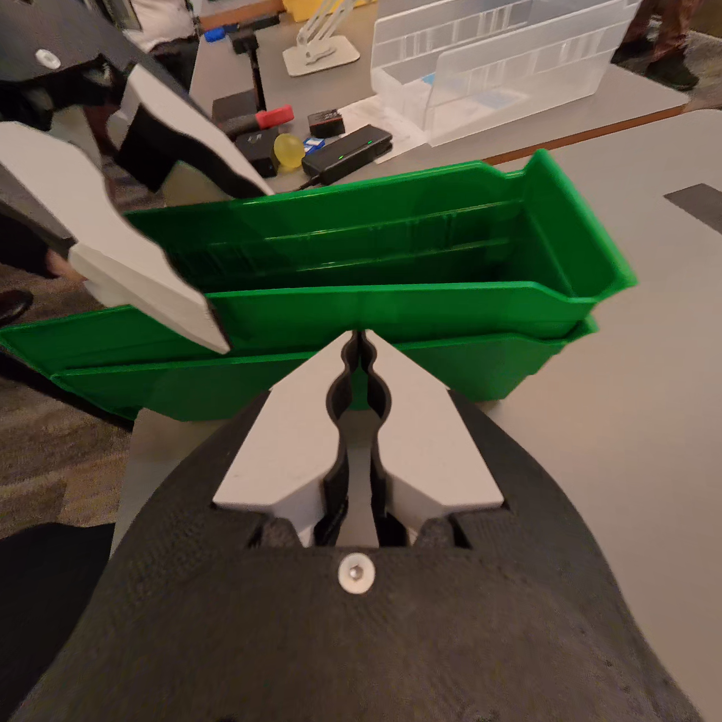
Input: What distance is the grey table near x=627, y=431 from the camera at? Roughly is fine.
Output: 21 cm.
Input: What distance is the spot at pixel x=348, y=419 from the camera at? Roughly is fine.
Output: 25 cm.
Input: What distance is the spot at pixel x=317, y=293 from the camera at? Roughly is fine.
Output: 13 cm.
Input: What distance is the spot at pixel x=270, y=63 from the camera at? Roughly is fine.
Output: 78 cm.
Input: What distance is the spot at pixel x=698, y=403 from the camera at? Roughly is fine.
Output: 22 cm.
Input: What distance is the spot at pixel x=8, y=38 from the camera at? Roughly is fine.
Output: 10 cm.
